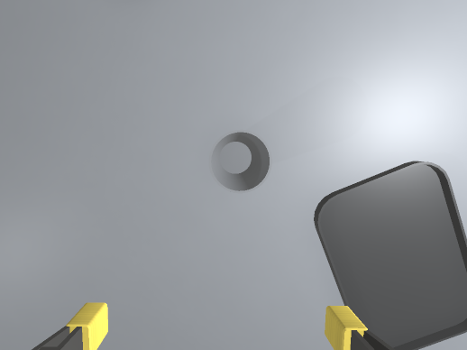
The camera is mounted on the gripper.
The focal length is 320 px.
Getting the TCP in line with the spot at 177,155 takes 61 millimeters to the left and 59 millimeters up.
The gap from the gripper tips to the spot at 167,197 is around 400 millimeters.
Horizontally, the spot at 109,124 is offset from the gripper to the left.
The forward distance from the fingertips along the tool axis to the spot at 177,155 is 390 millimeters.
As shown by the wrist cam, the gripper reaches the spot at 109,124 in aim by moving up.
